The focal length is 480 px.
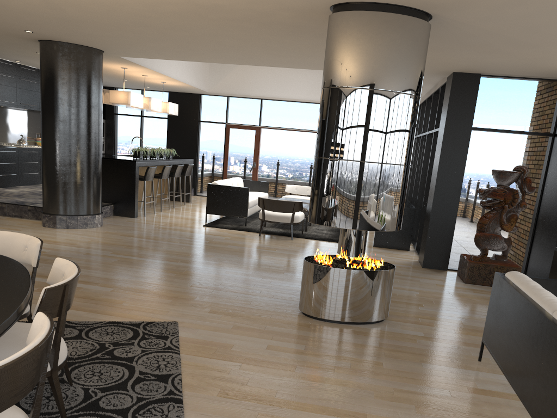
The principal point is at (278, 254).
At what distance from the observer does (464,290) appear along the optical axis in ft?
19.7

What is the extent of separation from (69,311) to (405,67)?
3528 millimetres

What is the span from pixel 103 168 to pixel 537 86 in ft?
23.6

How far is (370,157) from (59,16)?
388 cm

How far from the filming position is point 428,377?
351 centimetres

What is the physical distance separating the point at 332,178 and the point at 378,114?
65 cm

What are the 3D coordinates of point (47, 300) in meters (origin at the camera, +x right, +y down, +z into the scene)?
(-1.10, 0.22, 2.29)

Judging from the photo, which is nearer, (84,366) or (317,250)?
(84,366)

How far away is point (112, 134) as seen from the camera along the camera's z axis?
44.2ft

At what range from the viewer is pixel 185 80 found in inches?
422

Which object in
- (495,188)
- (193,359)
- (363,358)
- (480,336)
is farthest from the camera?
(495,188)

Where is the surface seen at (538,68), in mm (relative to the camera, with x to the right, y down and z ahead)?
(3133, -2245, 5792)

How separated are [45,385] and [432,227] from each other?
555cm

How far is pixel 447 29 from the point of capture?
4.42 metres

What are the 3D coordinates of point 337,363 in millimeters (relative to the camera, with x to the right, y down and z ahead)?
(444, 818, 3611)

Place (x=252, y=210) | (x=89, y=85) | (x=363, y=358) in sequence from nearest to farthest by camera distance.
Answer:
(x=363, y=358)
(x=89, y=85)
(x=252, y=210)

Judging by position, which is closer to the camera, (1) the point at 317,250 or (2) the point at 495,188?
(1) the point at 317,250

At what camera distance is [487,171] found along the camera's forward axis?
677 cm

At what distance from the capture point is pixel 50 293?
229cm

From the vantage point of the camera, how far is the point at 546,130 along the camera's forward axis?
6535 mm

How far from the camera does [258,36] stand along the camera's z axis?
5.44 meters

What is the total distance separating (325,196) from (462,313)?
6.87 feet
